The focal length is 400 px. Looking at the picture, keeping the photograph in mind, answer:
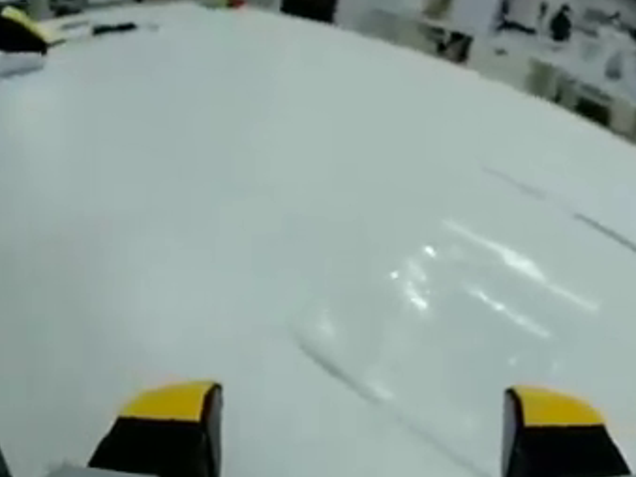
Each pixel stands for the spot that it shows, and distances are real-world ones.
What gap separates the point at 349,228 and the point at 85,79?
582mm

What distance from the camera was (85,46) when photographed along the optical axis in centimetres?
79.8

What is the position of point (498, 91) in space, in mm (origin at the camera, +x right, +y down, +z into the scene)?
(457, -372, 889)

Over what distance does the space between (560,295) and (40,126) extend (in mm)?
653

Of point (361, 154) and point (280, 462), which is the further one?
point (361, 154)

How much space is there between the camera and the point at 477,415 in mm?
218

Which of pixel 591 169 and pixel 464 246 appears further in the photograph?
pixel 591 169

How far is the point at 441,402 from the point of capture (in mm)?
226

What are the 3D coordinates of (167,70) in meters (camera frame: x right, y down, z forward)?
(-0.292, -0.308, 0.666)

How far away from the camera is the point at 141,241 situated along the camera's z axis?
1.004ft

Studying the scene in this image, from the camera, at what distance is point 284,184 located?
0.400 metres

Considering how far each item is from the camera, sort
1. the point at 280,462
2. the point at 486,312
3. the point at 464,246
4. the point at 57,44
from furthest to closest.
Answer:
the point at 57,44
the point at 464,246
the point at 486,312
the point at 280,462

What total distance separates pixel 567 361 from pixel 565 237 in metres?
0.191

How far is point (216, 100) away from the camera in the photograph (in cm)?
56.3

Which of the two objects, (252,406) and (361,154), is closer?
(252,406)

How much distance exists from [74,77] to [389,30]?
2653 millimetres

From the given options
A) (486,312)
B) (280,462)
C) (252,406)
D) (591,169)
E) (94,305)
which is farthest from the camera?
(591,169)

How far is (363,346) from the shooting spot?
10.10 inches

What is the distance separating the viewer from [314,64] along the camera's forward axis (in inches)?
31.56

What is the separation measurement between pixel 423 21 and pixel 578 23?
381.4cm

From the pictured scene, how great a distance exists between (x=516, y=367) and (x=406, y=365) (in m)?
0.084

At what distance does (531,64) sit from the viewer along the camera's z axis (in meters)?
1.863

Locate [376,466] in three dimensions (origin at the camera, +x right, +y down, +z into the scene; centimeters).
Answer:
(2.8, 12.6, 19.1)
